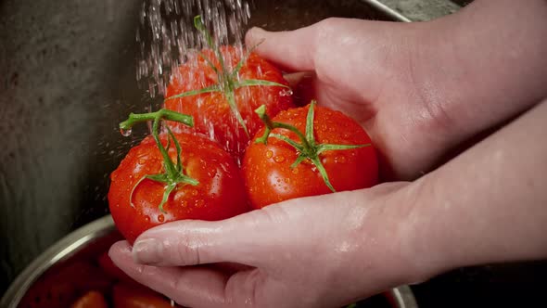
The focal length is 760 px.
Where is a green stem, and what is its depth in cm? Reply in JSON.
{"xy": [225, 75], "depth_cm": 40.4}
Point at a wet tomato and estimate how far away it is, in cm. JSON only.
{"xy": [184, 197], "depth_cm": 36.6}
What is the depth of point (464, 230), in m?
0.32
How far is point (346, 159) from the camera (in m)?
0.37
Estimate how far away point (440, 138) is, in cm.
42.7
